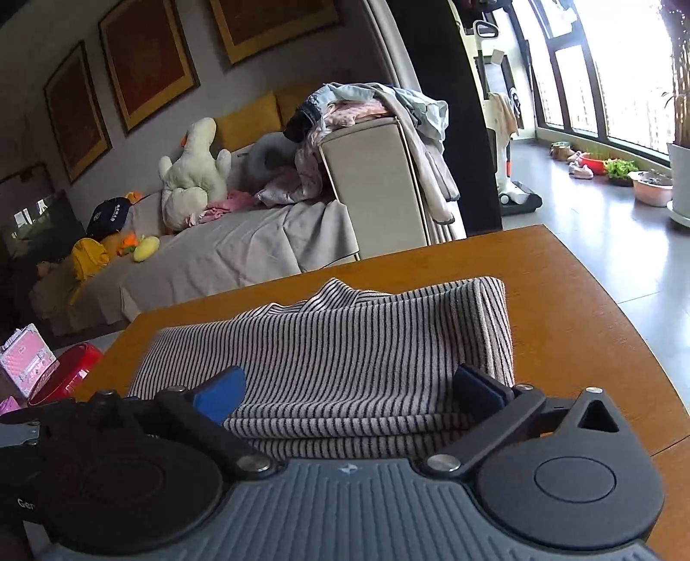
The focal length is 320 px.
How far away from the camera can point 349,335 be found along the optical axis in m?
0.16

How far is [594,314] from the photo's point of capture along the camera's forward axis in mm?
174

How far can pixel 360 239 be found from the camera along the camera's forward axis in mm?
977

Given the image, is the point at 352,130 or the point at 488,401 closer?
the point at 488,401

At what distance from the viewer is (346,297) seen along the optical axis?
0.742 ft

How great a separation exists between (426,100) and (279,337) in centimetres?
112.8

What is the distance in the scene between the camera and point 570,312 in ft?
0.60

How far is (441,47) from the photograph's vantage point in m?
1.01

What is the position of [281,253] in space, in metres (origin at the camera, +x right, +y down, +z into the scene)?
(-0.217, -0.126, 1.019)

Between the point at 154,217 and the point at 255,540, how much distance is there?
2.10m

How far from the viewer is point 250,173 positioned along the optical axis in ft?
4.63

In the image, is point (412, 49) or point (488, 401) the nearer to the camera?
point (488, 401)

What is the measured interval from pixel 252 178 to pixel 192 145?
441 mm

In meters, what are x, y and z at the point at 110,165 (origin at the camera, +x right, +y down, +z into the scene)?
(-1.794, -0.961, 1.786)

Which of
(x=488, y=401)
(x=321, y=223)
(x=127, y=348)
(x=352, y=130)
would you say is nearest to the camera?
(x=488, y=401)

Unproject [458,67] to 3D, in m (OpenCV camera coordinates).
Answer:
(0.464, -0.953, 1.054)

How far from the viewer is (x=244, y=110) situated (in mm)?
1476

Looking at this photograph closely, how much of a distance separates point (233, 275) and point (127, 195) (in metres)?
1.48

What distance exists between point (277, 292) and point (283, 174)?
1045 mm

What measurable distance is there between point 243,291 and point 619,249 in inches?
59.19

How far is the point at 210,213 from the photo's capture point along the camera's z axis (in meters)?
1.39

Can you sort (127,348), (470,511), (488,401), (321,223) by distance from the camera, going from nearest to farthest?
(470,511) → (488,401) → (127,348) → (321,223)

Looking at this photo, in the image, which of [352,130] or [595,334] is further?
[352,130]
